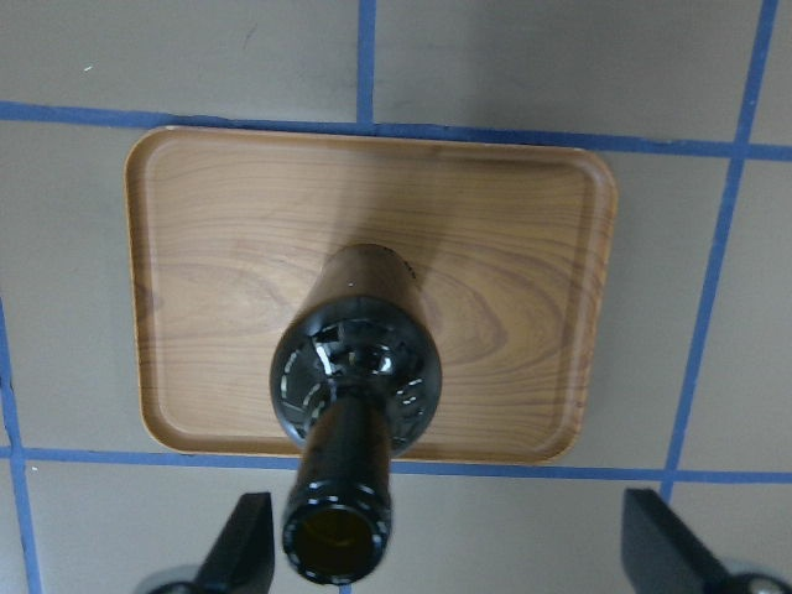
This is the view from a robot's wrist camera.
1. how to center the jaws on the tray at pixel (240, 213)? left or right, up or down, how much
Adjust 11.8 centimetres to the left and 9.1 centimetres up.
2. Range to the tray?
It's 38.1 centimetres away.
